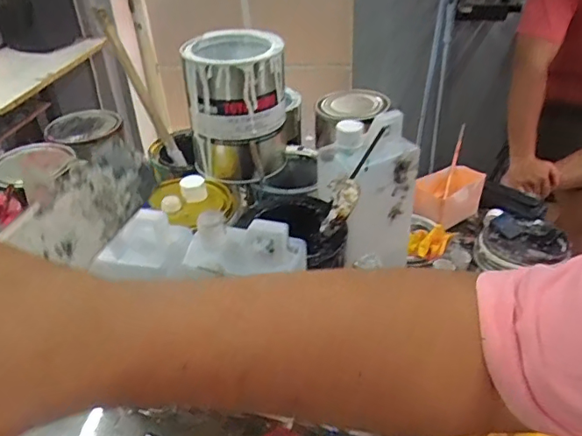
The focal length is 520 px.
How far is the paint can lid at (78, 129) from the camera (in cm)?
74.2
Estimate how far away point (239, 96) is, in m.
0.532
